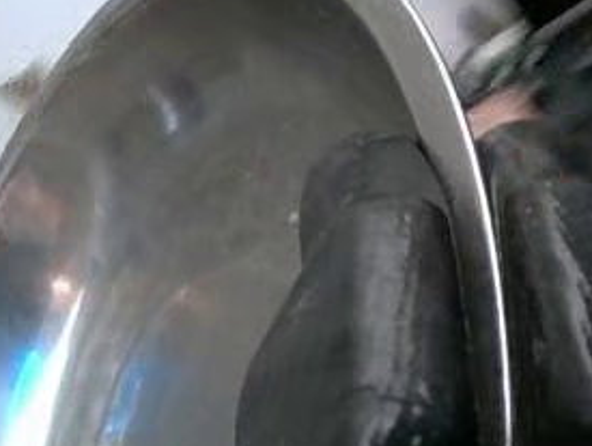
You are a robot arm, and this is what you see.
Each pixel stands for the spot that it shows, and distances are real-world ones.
If I drew a straight line from pixel 156,67 to pixel 240,253, how long would it be? A rough figure will do.
4cm
If I drew a straight line from pixel 425,248 to pixel 323,126, how long would it be? A rough figure will do.
9cm
If I drew a straight line from pixel 468,154 to pixel 31,225, how long would it be? A rough figure will do.
16cm
Does pixel 468,154 appear deeper in the image than pixel 323,126?
no
